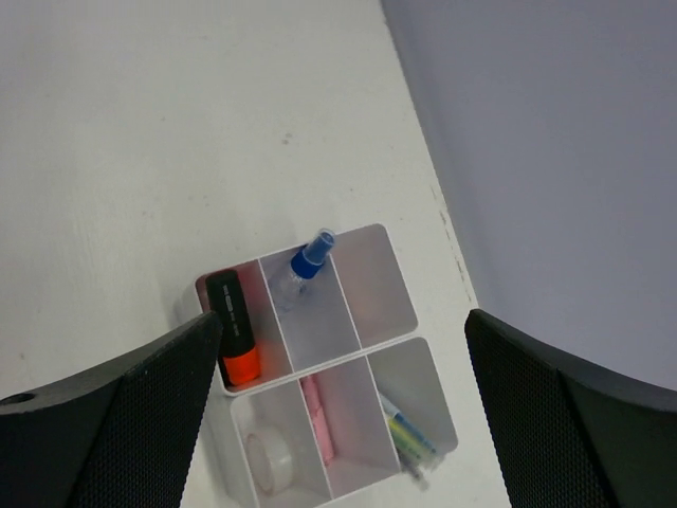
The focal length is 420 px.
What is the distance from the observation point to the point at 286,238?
45.1cm

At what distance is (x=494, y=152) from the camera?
57.5cm

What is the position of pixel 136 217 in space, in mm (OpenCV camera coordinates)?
(-189, -39, 372)

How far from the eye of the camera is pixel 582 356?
516 mm

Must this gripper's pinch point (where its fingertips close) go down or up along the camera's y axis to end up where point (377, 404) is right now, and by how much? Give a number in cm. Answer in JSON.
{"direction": "down", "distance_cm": 9.4}

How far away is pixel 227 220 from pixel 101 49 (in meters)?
0.204

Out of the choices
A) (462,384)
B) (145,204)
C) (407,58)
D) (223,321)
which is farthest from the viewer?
(407,58)

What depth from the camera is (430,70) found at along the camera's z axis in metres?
0.645

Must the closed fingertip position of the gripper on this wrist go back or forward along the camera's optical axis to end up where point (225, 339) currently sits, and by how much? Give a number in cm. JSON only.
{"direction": "forward", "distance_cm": 16.8}

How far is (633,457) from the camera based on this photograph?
0.063 meters

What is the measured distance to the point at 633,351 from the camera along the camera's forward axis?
0.471 m

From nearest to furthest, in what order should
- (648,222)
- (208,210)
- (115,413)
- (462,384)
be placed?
(115,413) → (208,210) → (648,222) → (462,384)

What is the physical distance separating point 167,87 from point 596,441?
18.53 inches

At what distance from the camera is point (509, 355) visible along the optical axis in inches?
4.33

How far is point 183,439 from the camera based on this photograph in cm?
11.5

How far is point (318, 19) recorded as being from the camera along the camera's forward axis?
585 millimetres

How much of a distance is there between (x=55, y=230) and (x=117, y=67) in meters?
0.179

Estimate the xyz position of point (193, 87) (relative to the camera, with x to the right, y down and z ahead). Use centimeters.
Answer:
(-16.5, -18.5, 44.2)

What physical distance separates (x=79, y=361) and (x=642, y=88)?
58.8 centimetres

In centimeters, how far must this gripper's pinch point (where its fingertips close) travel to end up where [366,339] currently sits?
22.3

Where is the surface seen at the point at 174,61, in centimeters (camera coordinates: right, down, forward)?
(-18.4, -21.1, 43.8)

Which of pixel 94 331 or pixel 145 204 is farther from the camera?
pixel 145 204

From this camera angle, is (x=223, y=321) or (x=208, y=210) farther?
(x=208, y=210)

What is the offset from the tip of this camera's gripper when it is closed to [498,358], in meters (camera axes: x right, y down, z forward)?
(0.045, 0.010, -0.031)

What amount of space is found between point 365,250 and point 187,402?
0.257m

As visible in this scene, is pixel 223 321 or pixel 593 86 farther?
pixel 593 86

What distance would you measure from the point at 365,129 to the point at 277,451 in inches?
16.41
